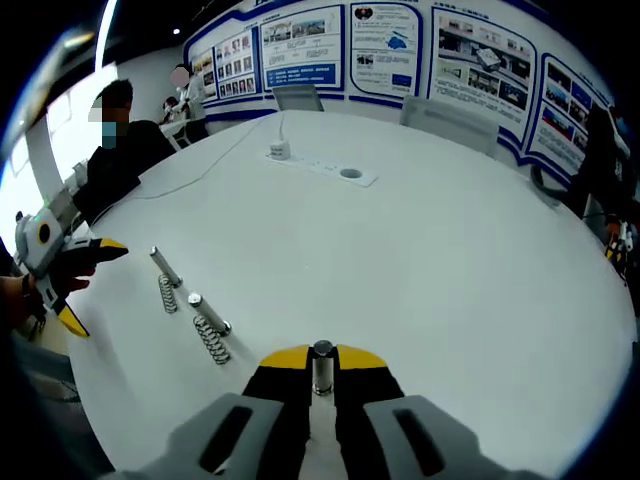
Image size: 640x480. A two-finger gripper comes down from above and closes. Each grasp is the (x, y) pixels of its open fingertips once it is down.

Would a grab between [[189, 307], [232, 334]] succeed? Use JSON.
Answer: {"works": true}

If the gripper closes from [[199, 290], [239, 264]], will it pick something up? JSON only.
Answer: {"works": false, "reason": "misses"}

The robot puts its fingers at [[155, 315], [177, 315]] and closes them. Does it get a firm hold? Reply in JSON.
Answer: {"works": false, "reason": "misses"}

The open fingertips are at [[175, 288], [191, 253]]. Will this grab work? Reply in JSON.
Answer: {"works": false, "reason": "misses"}

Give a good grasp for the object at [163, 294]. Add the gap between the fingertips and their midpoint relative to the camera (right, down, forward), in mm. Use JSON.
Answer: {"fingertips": [[154, 286], [170, 253]], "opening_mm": 48, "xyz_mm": [-182, 25, 186]}

